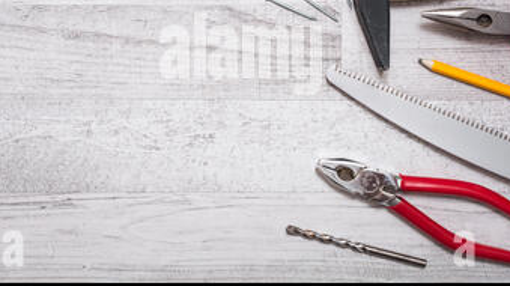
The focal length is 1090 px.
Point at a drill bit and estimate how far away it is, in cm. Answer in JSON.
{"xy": [355, 246], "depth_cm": 75.5}
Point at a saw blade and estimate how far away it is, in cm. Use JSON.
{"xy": [446, 128], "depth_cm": 75.2}
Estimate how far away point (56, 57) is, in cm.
76.7
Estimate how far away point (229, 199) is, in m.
0.762
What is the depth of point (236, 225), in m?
0.762
